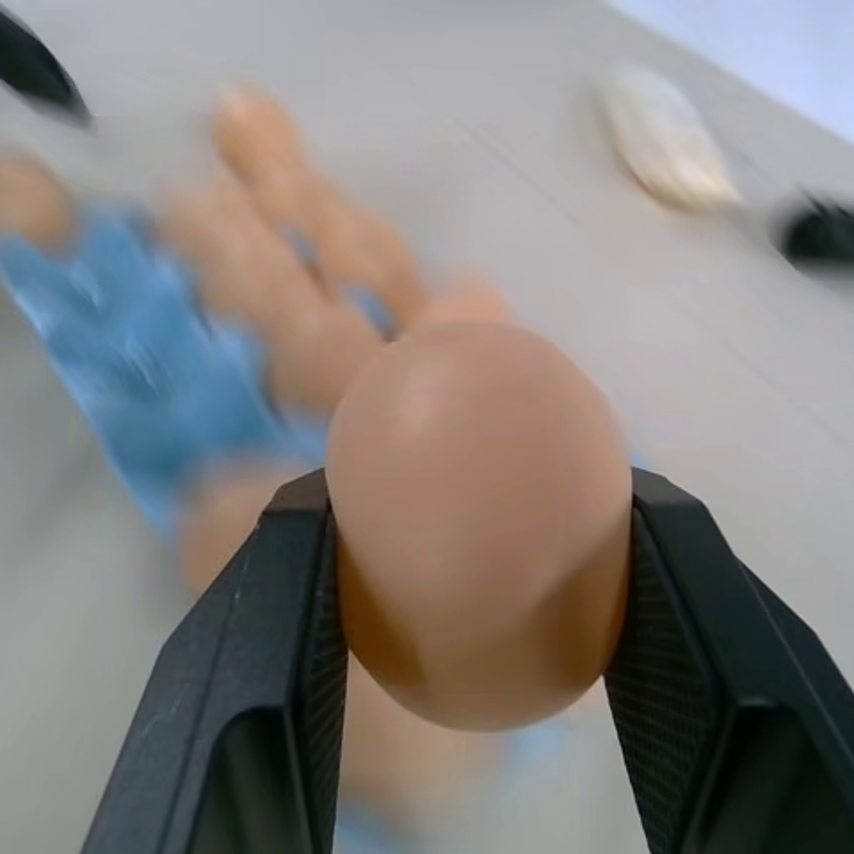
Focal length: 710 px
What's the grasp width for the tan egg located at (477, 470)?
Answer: Close to 3.1 centimeters.
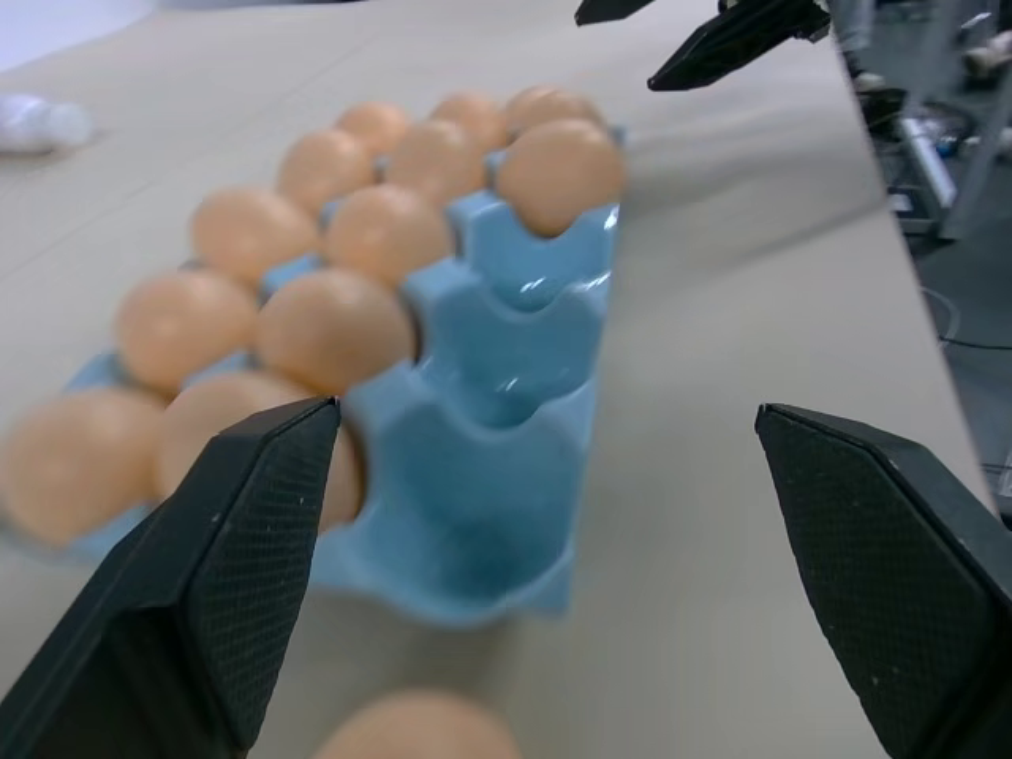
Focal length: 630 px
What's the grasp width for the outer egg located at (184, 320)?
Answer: Close to 3.9 centimeters.
